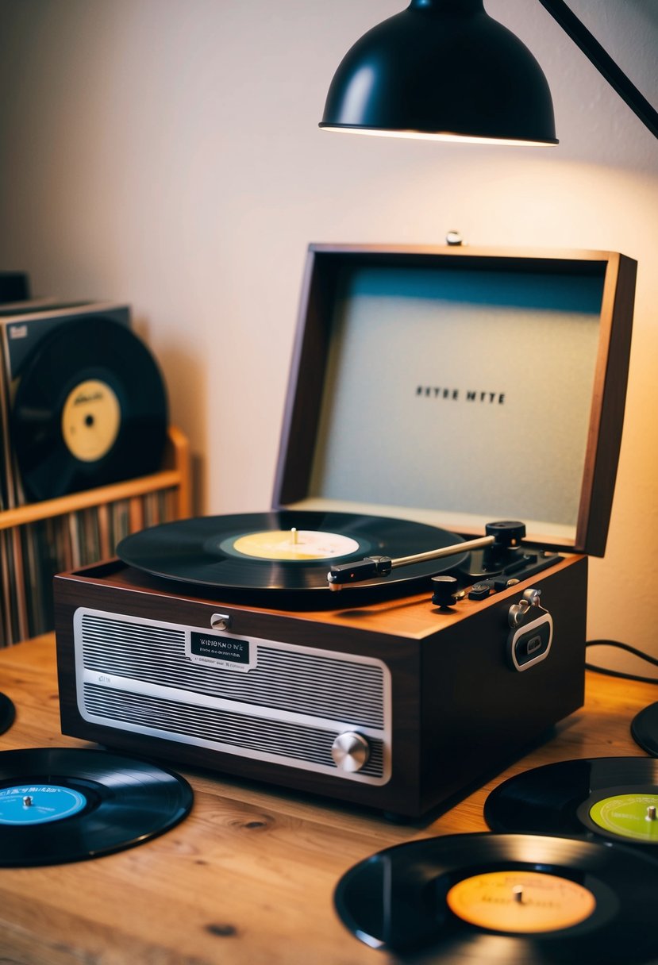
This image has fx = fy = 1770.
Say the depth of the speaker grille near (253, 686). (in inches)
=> Around 54.0 in
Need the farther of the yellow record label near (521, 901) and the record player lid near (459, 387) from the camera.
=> The record player lid
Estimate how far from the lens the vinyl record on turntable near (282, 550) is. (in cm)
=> Around 149.0 cm
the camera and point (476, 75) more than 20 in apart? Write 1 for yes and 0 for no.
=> 1
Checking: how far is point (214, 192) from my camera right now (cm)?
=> Around 189.9 cm
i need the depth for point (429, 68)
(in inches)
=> Around 53.2 in
